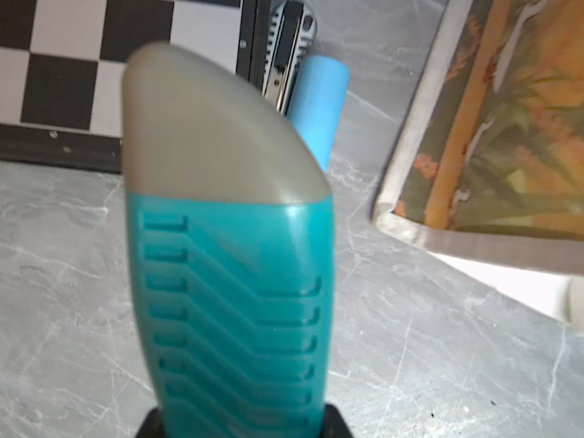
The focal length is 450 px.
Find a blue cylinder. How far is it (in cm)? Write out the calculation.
Position in the image: (319, 96)
Edge pixels: (290, 103), (340, 117)
Size in the image = sqrt((340 - 290)^2 + (117 - 103)^2) = 52 px
Real size ≈ 2.9 cm
Depth = focal length * real size / size in the image = 450 * 2.9 / 52 = 25.1 cm
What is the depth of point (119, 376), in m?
0.25
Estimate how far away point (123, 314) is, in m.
0.26
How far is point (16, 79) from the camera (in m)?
0.23
